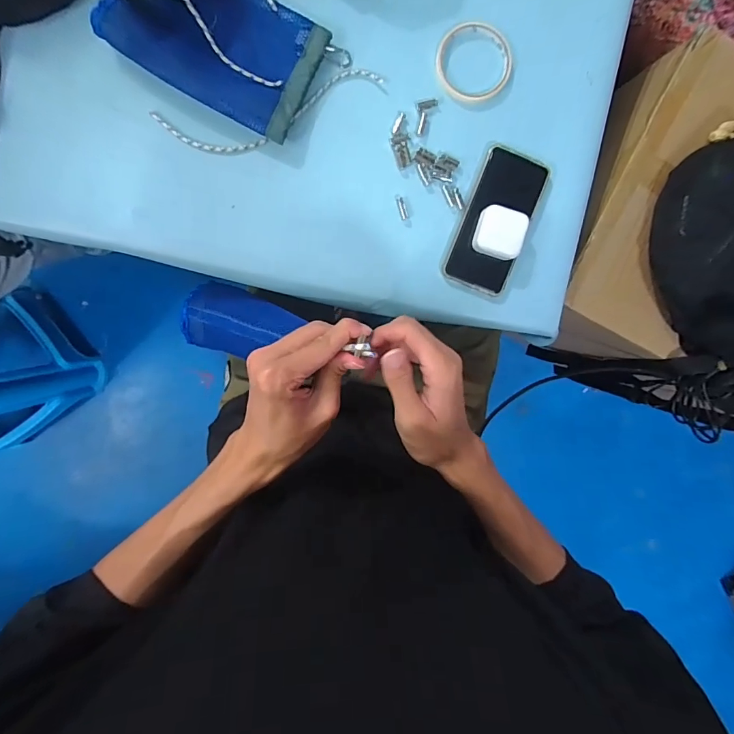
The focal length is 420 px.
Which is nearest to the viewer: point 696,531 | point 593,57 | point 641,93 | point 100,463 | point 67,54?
point 67,54

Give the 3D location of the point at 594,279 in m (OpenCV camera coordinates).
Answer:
(0.299, -0.117, 0.543)

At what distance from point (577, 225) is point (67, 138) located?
0.598m

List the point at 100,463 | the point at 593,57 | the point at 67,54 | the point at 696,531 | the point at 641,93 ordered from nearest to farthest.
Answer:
the point at 67,54, the point at 593,57, the point at 641,93, the point at 100,463, the point at 696,531

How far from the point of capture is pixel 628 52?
689 mm

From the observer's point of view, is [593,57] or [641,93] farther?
[641,93]

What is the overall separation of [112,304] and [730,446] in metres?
1.880

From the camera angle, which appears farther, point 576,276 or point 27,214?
point 576,276

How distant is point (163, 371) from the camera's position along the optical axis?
1286 millimetres

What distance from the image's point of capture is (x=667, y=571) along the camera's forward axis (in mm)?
1523

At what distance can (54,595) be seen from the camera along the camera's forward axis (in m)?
0.341

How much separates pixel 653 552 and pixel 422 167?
5.395ft

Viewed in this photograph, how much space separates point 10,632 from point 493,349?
0.599 metres

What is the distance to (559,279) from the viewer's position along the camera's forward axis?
1.680 ft

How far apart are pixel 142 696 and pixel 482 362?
52.1 cm

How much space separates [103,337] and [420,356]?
1209 mm

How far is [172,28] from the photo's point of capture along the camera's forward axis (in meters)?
0.401

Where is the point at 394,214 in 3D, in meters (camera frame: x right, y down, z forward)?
(0.032, -0.181, 0.480)

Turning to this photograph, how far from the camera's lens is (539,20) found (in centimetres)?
46.4

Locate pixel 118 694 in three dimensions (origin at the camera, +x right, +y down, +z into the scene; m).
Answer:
(-0.134, 0.175, 0.238)

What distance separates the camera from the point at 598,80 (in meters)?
0.483

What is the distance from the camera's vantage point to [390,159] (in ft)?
1.548

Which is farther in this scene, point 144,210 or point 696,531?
point 696,531
